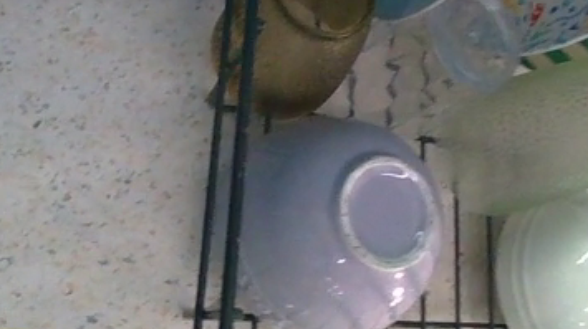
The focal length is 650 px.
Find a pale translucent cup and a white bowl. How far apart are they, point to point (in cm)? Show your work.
Pale translucent cup: at (555, 128), depth ~ 33.6 cm
White bowl: at (580, 275), depth ~ 37.2 cm
Offset in the image plane ~ 8.9 cm
Depth offset = 37.2 - 33.6 = 3.6 cm
Distance = sqrt(offset in the image plane**2 + depth offset**2) = sqrt(8.9**2 + 3.6**2) = 9.6 cm
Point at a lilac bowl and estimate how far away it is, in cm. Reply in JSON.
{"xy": [333, 237], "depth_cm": 28.3}
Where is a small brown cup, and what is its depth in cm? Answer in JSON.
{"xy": [300, 20], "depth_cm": 27.7}
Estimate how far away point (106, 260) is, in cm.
30.5
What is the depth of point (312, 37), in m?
0.281
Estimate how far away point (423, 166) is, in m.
0.307
